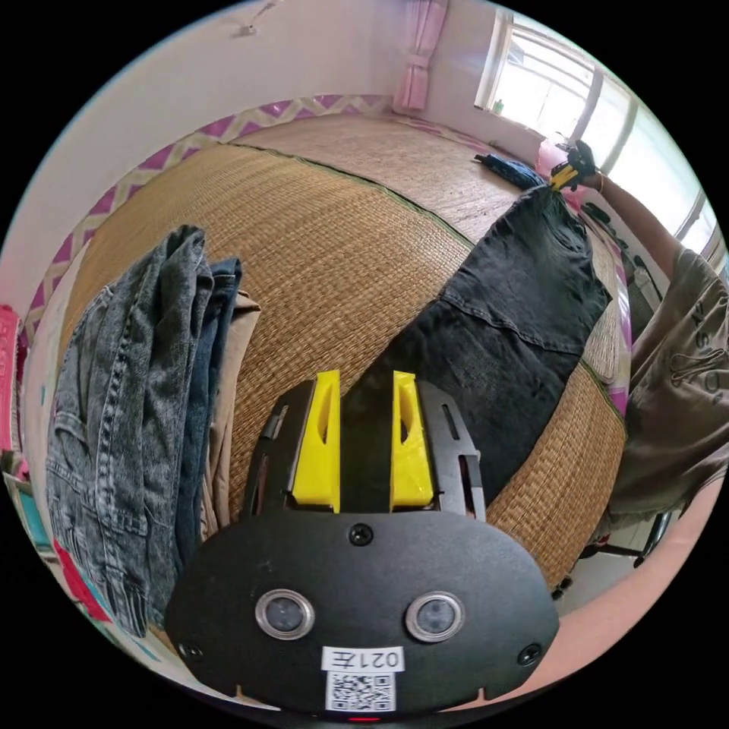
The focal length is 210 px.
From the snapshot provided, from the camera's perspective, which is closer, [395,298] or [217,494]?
[217,494]

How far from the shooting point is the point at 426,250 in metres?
0.408

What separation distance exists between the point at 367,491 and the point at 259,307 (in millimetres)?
326

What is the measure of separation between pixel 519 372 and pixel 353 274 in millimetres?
343

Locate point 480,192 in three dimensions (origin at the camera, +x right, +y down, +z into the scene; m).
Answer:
(0.443, -0.708, 0.597)

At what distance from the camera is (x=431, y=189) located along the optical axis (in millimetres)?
544

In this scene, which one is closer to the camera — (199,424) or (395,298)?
(199,424)

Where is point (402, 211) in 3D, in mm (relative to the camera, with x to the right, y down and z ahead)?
(91, -418, 463)

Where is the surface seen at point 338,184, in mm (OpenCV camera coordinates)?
(-89, -561, 494)

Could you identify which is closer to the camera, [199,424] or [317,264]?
[199,424]

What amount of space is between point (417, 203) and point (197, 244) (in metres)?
0.554

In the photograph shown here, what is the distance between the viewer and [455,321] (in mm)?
338

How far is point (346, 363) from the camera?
31.2 centimetres

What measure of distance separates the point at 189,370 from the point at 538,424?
52.2cm

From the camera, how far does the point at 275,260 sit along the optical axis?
37.1 cm

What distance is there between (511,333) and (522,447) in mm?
204

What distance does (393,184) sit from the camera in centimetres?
52.7

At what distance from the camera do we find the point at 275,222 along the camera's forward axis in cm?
41.4

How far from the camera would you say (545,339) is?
348mm

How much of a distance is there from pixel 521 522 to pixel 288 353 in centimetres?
46.2

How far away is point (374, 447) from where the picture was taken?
0.881 ft
